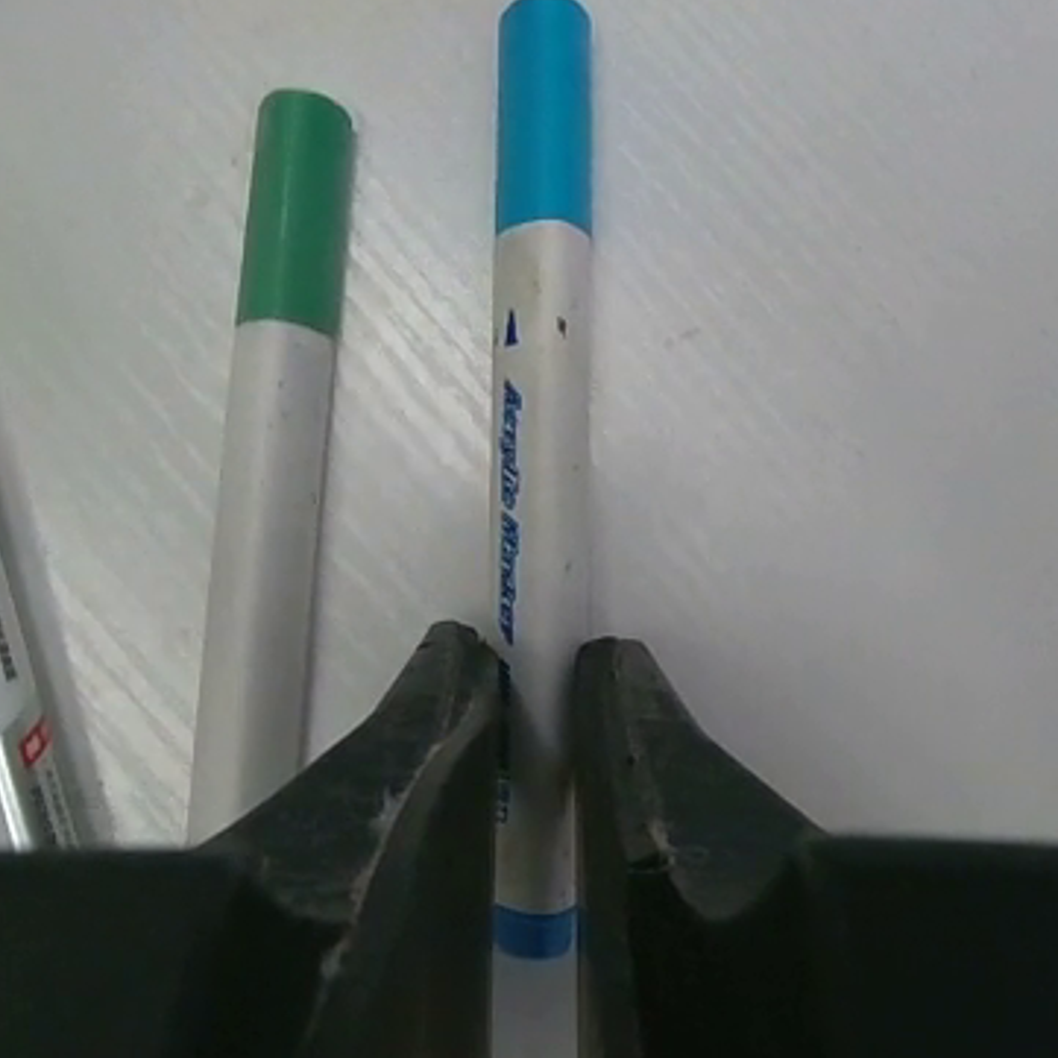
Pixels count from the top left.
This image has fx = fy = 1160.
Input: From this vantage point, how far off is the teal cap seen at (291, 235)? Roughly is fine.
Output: ~14 cm
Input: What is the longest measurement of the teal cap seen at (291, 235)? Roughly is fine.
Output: ~3 cm
